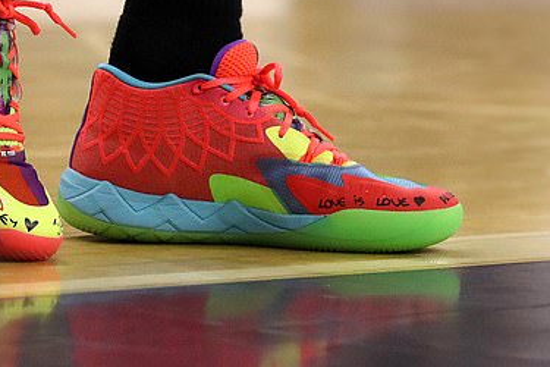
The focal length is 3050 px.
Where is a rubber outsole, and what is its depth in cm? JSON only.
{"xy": [209, 222], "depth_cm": 243.8}
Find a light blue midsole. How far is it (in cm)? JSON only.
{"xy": [172, 210], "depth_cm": 244.1}
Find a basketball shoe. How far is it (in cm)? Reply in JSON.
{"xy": [233, 169], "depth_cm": 244.2}
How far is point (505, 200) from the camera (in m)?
2.59
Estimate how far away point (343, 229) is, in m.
2.39
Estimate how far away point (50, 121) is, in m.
3.00
